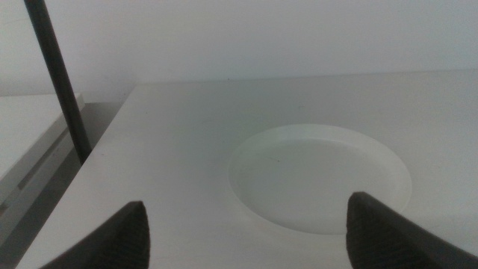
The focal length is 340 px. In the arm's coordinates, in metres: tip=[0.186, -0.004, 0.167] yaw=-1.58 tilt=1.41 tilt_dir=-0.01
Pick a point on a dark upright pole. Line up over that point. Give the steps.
Dark upright pole: at (57, 78)
Going straight down, the gripper lands: below the image
Error right in the image ≈ -0.209 m
Error up in the image ≈ 0.283 m
Image right, in the arm's axes = (cos(yaw), sin(yaw)) = (cos(-1.58), sin(-1.58)) = (-0.009, -1.000)
Image up, in the arm's axes = (-sin(yaw), cos(yaw)) = (1.000, -0.009)
Move = error right × image right + error up × image up = -0.209 × (-0.009, -1.000) + 0.283 × (1.000, -0.009) = (0.285, 0.206) m
Target = tip + move = (0.186, -0.004) + (0.285, 0.206) = (0.471, 0.202) m
Length of the move = √(0.285² + 0.206²) = 0.352 m
Lined up to begin with (within 0.02 m)? 0.352 ≥ 0.02, so no
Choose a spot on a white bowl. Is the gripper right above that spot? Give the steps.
White bowl: at (320, 177)
Going straight down, the gripper lands: below the image
Error right in the image ≈ 0.087 m
Error up in the image ≈ 0.215 m
Image right, in the arm's axes = (cos(yaw), sin(yaw)) = (cos(-1.58), sin(-1.58)) = (-0.009, -1.000)
Image up, in the arm's axes = (-sin(yaw), cos(yaw)) = (1.000, -0.009)
Move = error right × image right + error up × image up = 0.087 × (-0.009, -1.000) + 0.215 × (1.000, -0.009) = (0.214, -0.089) m
Target = tip + move = (0.186, -0.004) + (0.214, -0.089) = (0.400, -0.093) m
Length of the move = √(0.214² + (-0.089)²) = 0.232 m
Lined up (within 0.02 m)? 0.232 ≥ 0.02, so no
